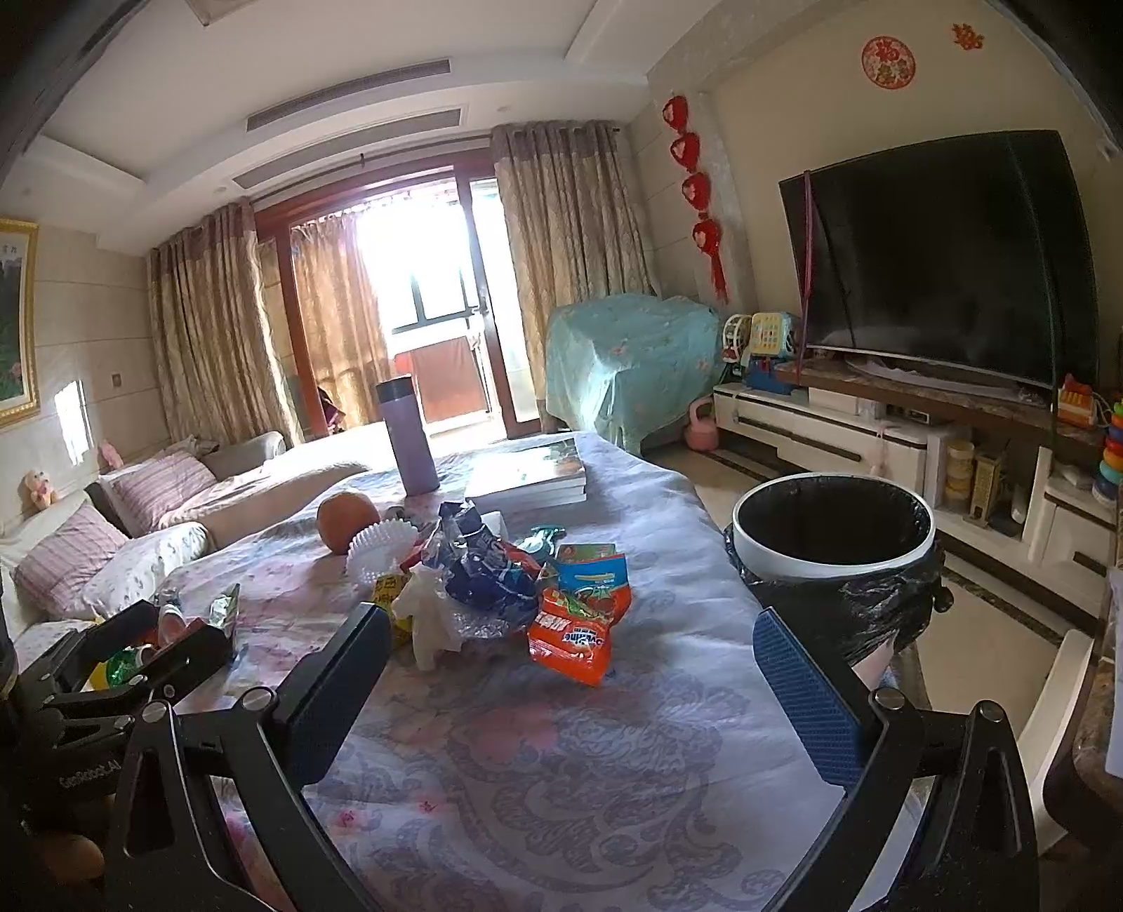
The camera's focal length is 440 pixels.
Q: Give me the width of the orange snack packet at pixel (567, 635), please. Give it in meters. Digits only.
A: 0.051
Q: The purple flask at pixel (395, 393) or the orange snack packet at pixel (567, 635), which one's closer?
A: orange snack packet
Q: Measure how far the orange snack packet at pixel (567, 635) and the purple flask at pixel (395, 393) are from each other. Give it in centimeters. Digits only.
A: 51.8
